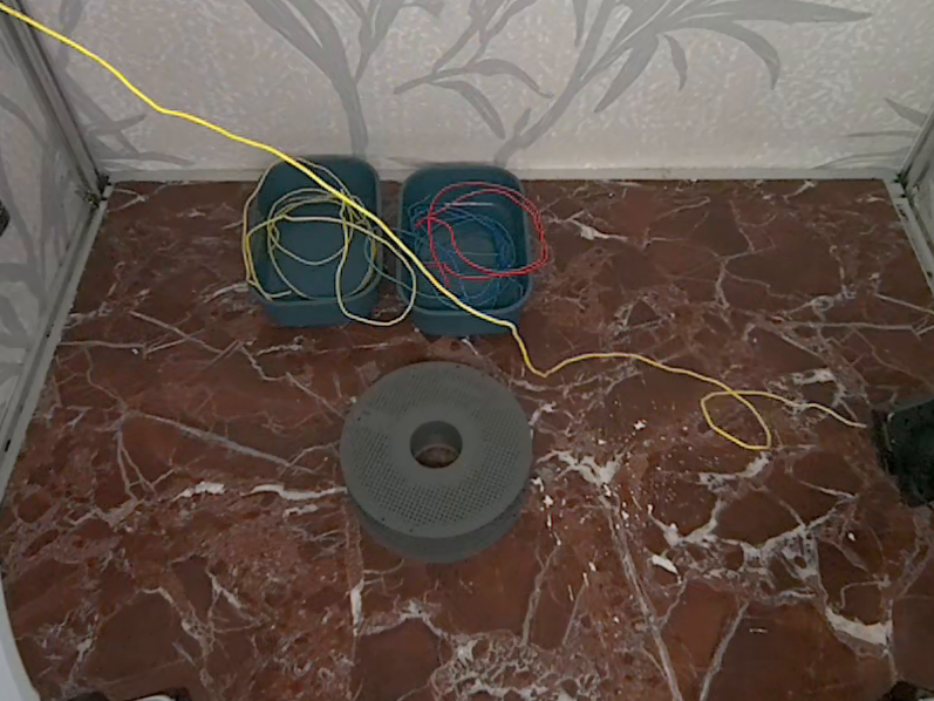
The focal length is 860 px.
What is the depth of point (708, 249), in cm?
115.8
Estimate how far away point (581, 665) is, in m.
0.823
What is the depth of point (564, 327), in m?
1.079
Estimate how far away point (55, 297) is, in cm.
117.1
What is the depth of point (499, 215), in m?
1.171
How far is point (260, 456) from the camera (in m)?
0.964
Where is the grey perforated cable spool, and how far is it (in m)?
(436, 455), 0.960 m
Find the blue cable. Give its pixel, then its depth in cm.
(474, 246), 116.5 cm
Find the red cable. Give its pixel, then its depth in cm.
(437, 223), 106.3 cm
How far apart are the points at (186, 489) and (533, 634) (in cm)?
39.8
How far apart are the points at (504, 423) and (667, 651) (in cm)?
26.7
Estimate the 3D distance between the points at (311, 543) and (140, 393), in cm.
28.6
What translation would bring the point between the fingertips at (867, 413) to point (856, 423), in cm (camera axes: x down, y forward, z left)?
0.9, -1.1, 1.7
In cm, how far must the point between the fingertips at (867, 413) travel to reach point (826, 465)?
9.2
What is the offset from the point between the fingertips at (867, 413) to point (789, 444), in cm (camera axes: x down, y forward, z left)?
4.9, 7.0, 5.6
